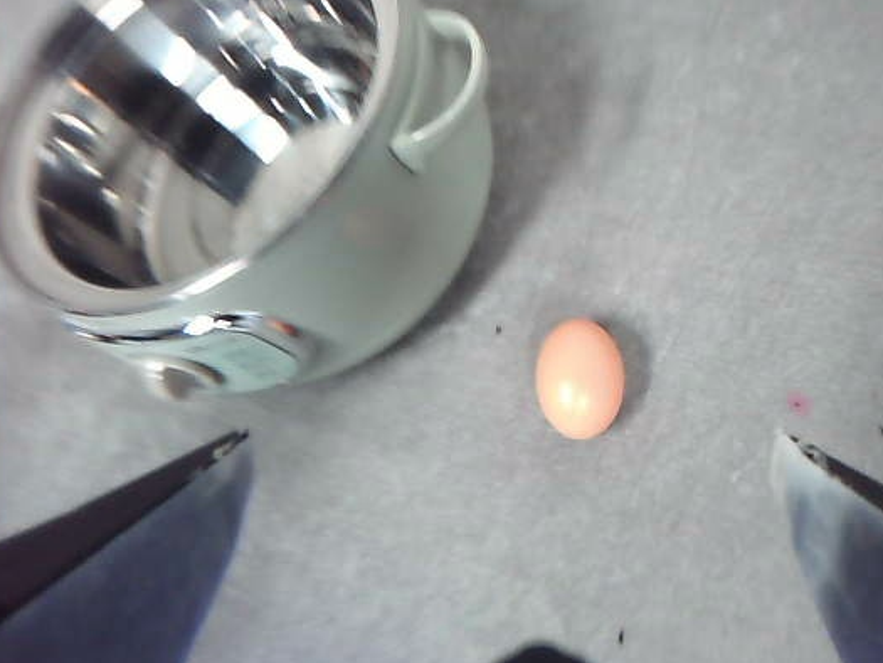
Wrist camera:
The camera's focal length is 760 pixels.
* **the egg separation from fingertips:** 22 centimetres
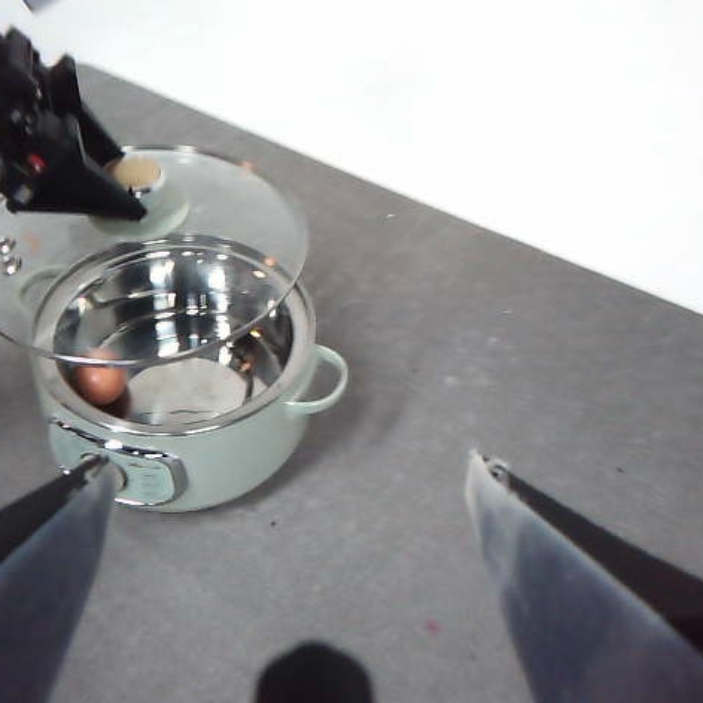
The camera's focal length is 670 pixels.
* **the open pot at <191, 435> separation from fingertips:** 37 centimetres
